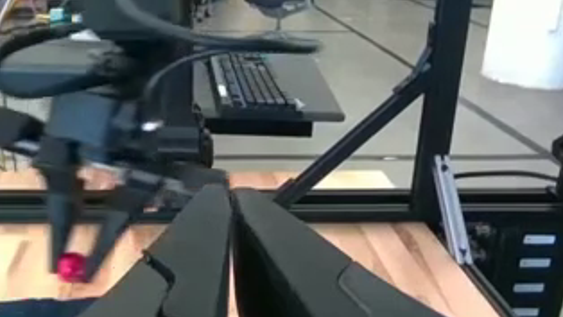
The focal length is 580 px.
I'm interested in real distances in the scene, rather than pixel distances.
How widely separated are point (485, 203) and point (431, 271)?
0.20 m

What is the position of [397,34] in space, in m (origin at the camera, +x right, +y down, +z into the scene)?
(0.918, -1.019, 4.913)

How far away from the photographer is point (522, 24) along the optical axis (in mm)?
4185

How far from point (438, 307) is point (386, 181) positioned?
309 millimetres

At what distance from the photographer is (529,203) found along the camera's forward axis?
0.97 metres

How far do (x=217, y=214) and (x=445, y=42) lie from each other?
2.510 feet

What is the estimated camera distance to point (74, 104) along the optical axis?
1.187 ft

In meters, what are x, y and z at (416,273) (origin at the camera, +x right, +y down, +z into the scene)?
(0.169, 0.147, 0.809)

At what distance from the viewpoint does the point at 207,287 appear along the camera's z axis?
0.225 ft

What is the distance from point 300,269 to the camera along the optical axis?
0.246ft

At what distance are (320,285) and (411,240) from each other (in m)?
0.84

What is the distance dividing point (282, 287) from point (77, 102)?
1.052ft

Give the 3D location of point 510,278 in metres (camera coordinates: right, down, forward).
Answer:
(0.343, 0.182, 0.985)

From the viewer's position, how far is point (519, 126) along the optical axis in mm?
3743

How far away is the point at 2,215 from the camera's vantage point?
81.7 centimetres

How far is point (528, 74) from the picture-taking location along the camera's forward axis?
431.8 cm

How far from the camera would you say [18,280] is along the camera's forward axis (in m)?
0.70

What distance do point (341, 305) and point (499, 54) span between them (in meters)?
4.61
